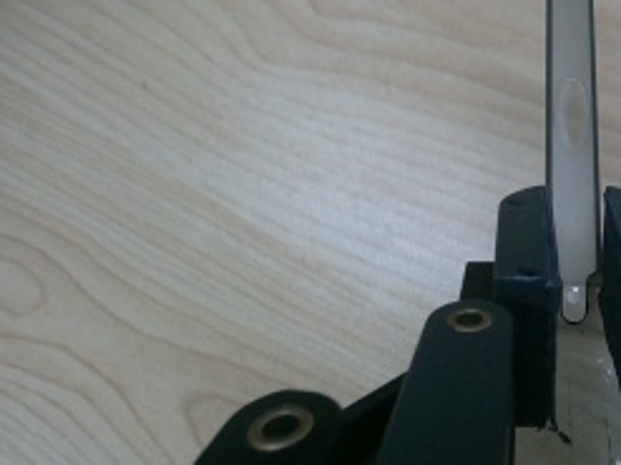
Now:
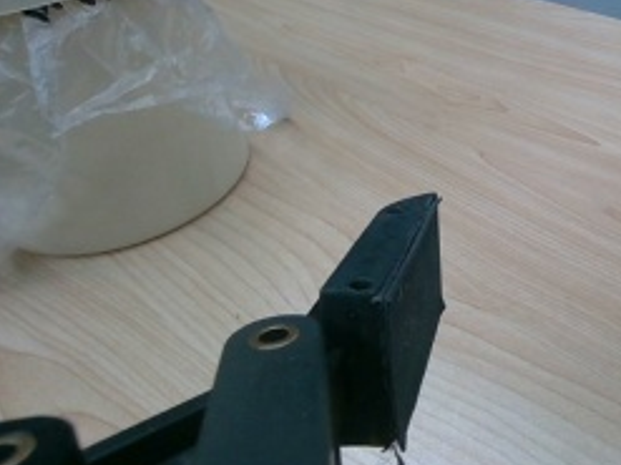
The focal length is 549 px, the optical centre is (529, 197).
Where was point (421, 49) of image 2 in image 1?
out of view
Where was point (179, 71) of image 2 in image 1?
out of view
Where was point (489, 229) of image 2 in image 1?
out of view
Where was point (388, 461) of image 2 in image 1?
[382, 247]
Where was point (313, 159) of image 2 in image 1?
out of view
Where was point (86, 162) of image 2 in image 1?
out of view
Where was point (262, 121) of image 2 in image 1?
out of view
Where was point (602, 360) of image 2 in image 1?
out of view
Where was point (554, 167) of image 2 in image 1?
out of view
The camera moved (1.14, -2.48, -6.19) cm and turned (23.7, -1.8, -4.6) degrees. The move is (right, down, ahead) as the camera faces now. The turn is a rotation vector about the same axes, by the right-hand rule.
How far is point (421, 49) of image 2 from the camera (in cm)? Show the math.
Match in image 1: out of view, so can't triangulate
Depth ≈ 45.2 cm
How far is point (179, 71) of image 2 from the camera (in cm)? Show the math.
Match in image 1: out of view, so can't triangulate
Depth ≈ 25.1 cm
